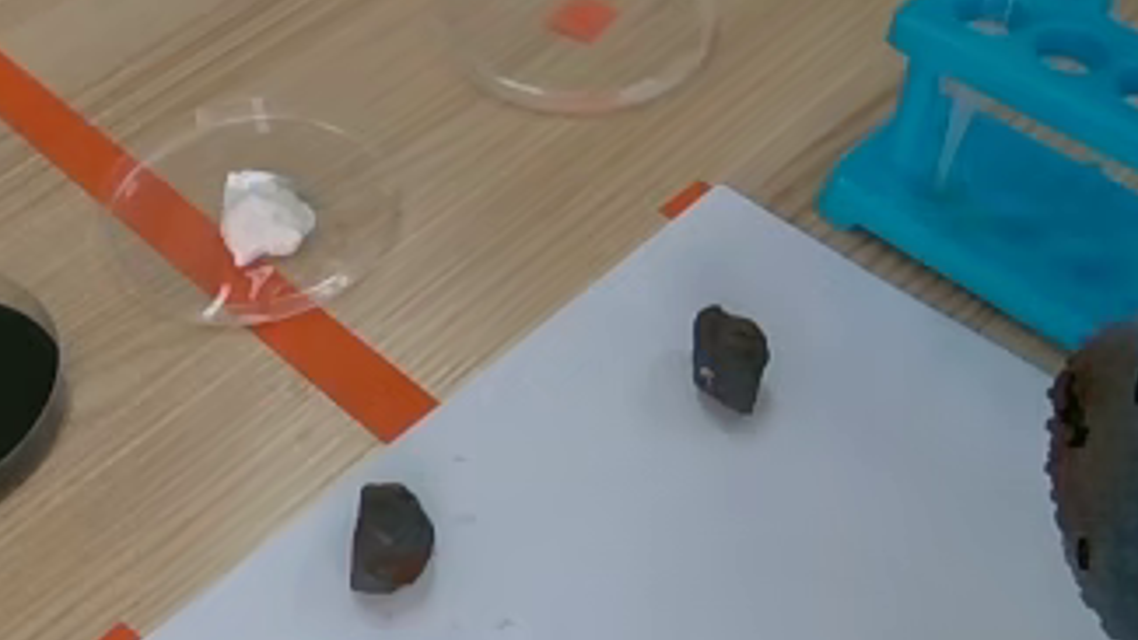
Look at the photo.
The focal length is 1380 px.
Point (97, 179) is 0.00 meters above the table.
